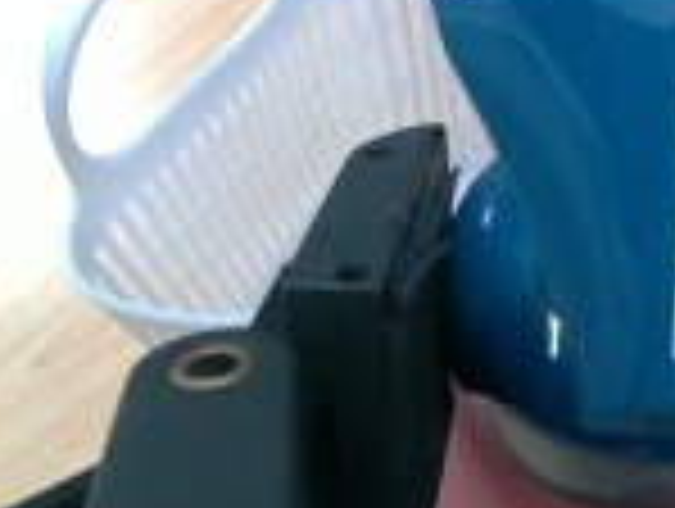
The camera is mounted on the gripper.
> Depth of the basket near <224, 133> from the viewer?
29.6 centimeters
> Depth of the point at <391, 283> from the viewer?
8.5 centimeters
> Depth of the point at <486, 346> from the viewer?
9.5 centimeters
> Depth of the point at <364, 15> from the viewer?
30.9 centimeters
